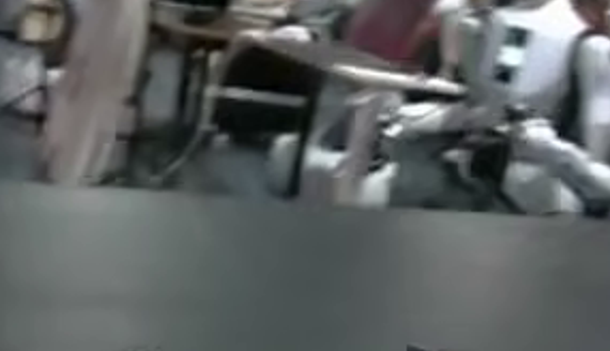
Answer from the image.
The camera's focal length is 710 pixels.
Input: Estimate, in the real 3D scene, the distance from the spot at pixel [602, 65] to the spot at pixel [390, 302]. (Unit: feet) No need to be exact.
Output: 5 feet
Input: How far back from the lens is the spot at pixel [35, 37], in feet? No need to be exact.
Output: 18 feet
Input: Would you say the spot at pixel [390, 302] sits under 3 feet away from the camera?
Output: yes
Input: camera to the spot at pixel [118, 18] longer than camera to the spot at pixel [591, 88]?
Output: yes
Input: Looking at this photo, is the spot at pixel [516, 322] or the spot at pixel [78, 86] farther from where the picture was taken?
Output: the spot at pixel [78, 86]
